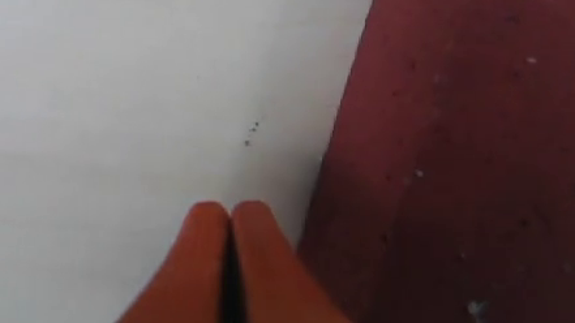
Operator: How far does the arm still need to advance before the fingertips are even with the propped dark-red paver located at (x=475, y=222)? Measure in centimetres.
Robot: 0.7 centimetres
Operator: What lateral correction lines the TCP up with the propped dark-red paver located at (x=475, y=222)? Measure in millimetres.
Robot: 47 millimetres to the right
